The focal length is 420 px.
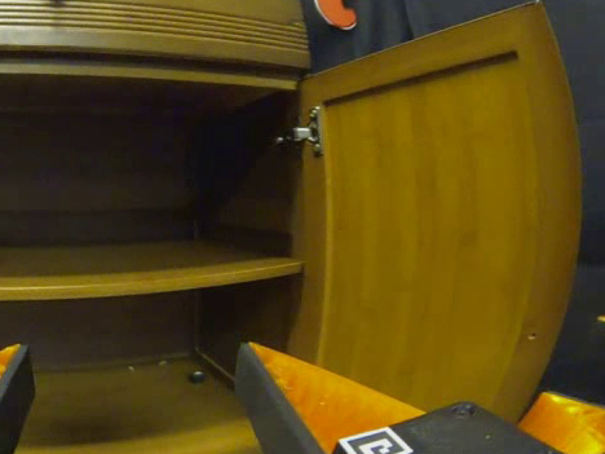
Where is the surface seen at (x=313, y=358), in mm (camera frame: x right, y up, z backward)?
(23, -164, -446)

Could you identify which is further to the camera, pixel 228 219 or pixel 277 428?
pixel 228 219

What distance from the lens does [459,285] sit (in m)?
0.31

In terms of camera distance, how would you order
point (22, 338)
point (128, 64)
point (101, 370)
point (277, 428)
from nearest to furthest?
1. point (277, 428)
2. point (128, 64)
3. point (22, 338)
4. point (101, 370)

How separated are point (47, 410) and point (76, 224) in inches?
14.28

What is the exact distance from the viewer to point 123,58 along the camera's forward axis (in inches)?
12.00

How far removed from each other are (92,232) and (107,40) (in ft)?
1.46

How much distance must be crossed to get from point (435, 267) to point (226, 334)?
0.44 metres

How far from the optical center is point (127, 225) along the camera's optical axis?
0.67 metres

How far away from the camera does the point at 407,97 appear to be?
0.32 meters

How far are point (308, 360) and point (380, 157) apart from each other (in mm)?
258

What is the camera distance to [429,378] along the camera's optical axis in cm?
32.5

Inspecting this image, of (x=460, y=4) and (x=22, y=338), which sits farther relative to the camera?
(x=460, y=4)

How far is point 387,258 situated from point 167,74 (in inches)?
10.72

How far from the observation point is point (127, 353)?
718 mm

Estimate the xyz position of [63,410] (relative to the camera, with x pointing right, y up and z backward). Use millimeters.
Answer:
(-324, -343, -511)

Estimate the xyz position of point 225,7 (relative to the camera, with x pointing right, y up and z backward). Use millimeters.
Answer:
(-60, 246, -356)

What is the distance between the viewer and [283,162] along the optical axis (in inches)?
18.50

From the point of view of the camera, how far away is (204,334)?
759mm

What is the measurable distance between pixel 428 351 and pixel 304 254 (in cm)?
18.9

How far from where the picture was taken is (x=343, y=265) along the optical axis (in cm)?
41.6

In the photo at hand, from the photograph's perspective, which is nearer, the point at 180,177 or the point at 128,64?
the point at 128,64

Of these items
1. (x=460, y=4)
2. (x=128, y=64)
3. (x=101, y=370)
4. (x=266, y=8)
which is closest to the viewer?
(x=128, y=64)
